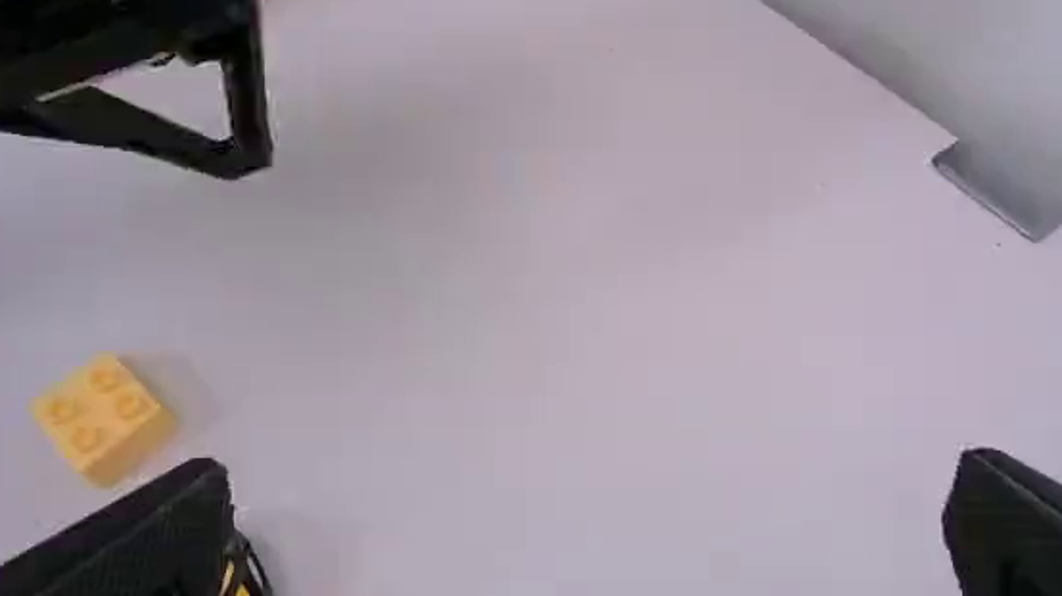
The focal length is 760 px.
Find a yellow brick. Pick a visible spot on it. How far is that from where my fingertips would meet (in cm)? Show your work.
Where the fingertips would meet: at (594, 497), depth: about 9.5 cm
Yellow brick: at (106, 416), depth: about 26.4 cm
Ahead = object depth - fingertip depth = 26.4 - 9.5 = 16.9 cm
Right of the fingertips: about -17.2 cm
Down from the fingertips: about 3.5 cm
Distance = sqrt(ahead^2 + right^2 + down^2) = sqrt(16.9^2 + (-17.2)^2 + 3.5^2) = 24.4 cm
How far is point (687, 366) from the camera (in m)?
0.310
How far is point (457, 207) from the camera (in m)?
0.360
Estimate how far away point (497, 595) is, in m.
0.252
